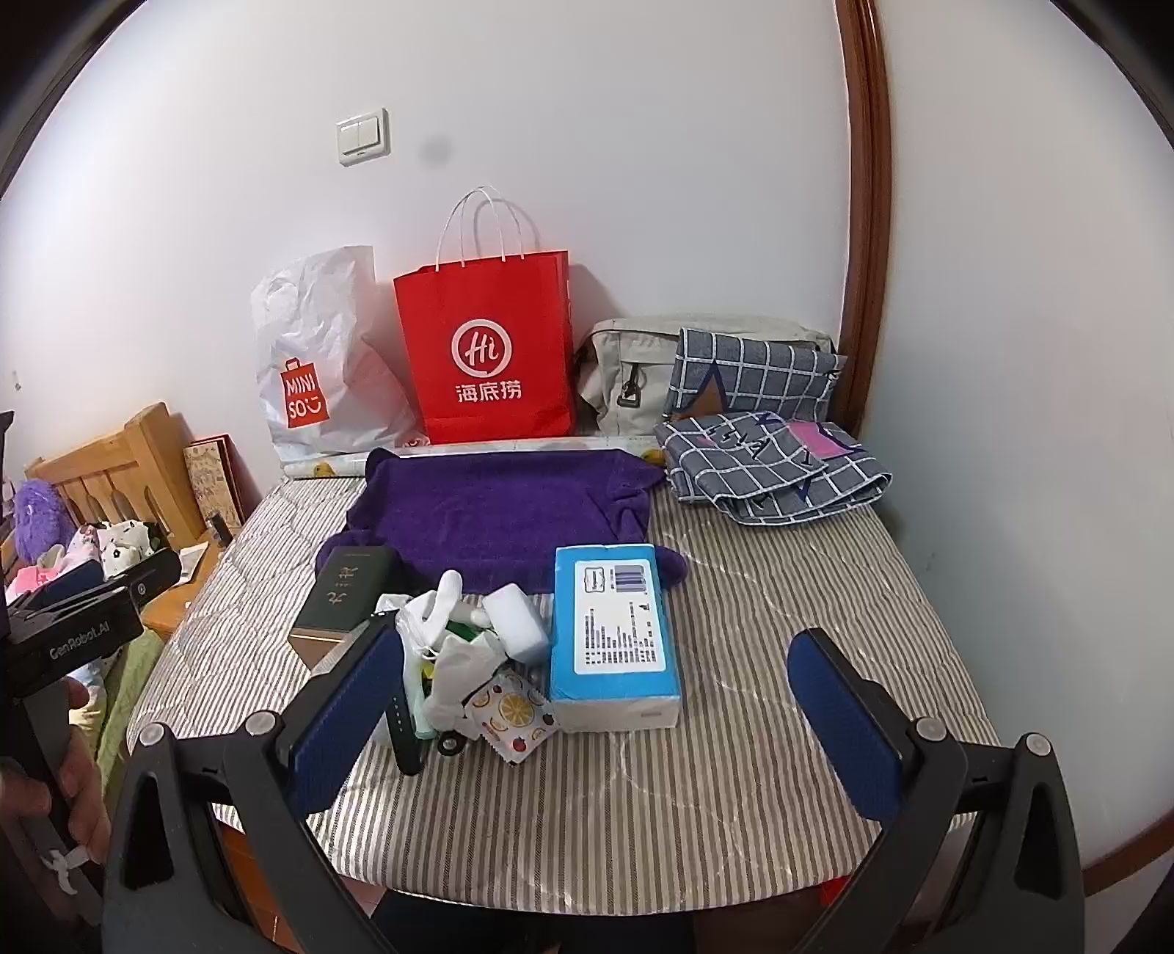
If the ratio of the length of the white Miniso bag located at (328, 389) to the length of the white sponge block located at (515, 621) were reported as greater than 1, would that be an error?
No.
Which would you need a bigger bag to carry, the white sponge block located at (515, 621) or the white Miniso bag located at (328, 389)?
The white Miniso bag.
